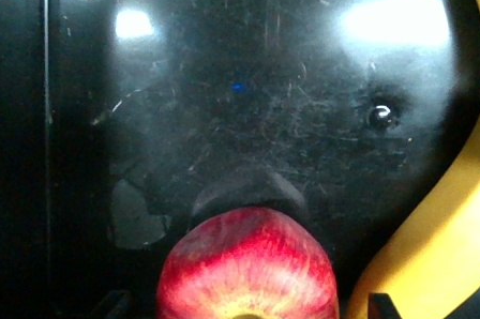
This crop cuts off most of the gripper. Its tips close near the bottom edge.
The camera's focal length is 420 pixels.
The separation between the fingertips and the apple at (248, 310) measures 3.2 cm.
